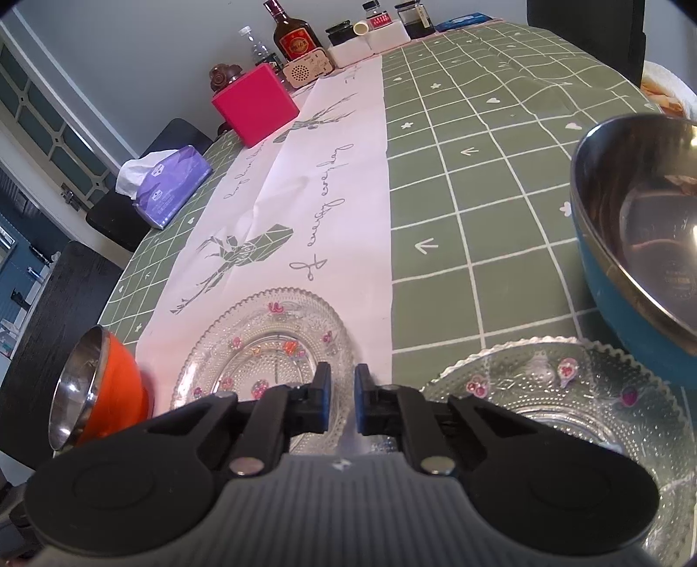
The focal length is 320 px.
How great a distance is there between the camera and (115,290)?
0.476m

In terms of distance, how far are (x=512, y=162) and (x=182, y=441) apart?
259 millimetres

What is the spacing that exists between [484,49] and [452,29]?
0.893ft

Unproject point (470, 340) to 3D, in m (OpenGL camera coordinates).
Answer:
(0.064, -0.023, -0.155)

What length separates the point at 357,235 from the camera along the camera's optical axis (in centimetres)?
24.3

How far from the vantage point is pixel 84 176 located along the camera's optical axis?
1238 millimetres

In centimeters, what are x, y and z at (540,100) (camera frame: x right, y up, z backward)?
(19.7, 19.3, -23.9)

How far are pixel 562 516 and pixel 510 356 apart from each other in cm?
11.3

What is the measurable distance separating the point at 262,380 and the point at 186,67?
989mm

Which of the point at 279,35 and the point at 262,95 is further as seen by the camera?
the point at 279,35

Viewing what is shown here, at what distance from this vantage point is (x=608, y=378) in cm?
10.7

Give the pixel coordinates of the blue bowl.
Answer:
(641,261)

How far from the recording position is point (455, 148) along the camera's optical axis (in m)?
0.253

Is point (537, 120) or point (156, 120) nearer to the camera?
point (537, 120)

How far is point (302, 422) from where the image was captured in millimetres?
92

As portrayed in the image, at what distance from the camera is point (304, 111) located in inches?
20.43

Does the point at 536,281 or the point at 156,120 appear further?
the point at 156,120

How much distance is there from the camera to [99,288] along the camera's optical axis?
1.623 ft
